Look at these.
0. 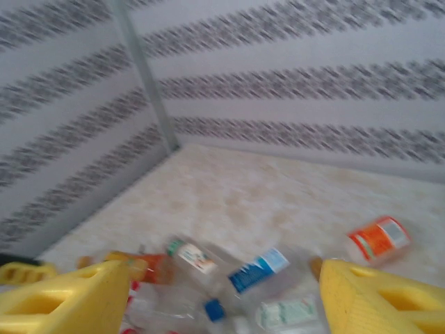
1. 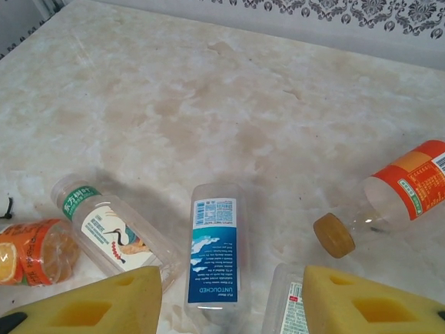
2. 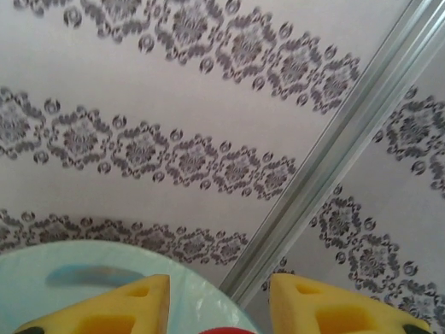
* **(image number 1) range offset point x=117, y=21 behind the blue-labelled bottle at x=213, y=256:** 31.0 cm
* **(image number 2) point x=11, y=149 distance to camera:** 29.8 cm
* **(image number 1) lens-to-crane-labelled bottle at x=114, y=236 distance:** 27.2 cm
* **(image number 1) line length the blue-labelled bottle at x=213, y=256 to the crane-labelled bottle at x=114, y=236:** 9.1 cm
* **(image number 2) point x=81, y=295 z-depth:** 29.3 cm
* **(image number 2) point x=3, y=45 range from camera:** 24.8 cm
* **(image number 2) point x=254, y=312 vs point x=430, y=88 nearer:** point x=430, y=88
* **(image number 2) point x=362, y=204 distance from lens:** 38.7 cm
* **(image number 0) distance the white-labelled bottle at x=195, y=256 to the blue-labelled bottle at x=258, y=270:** 11.5 cm
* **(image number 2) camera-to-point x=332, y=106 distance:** 39.1 cm
